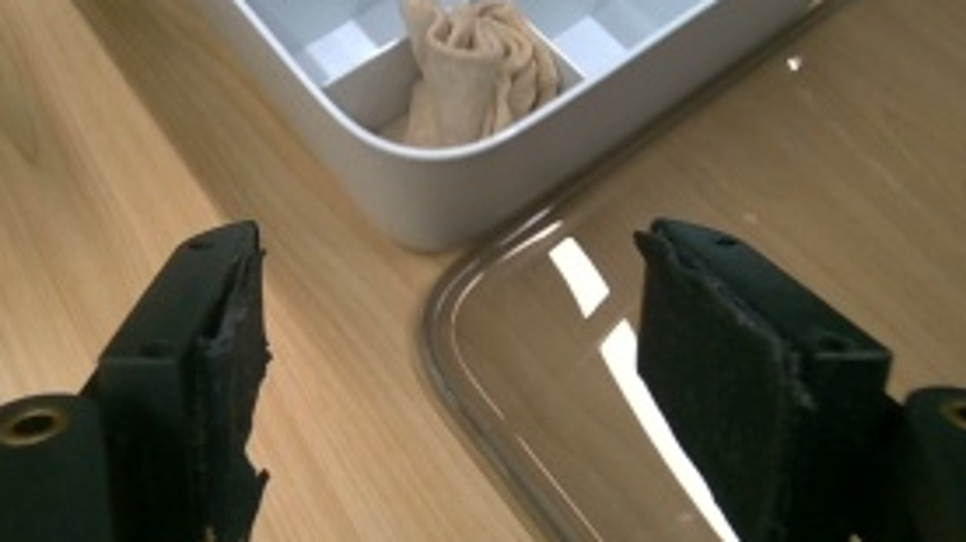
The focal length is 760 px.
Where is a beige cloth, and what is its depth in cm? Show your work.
Location: (488, 71)
Edge pixels: (423, 68), (559, 79)
Size in pixels = √((559 − 423)² + (79 − 68)²) = 136 px
Actual size ≈ 4.6 cm
Depth = focal length × actual size ÷ size in pixels = 760 × 4.6 ÷ 136 = 25.7 cm
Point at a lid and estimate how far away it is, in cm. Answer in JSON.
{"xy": [901, 148], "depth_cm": 29.0}
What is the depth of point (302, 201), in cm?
29.8
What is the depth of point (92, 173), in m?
0.310
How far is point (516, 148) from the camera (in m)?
0.225
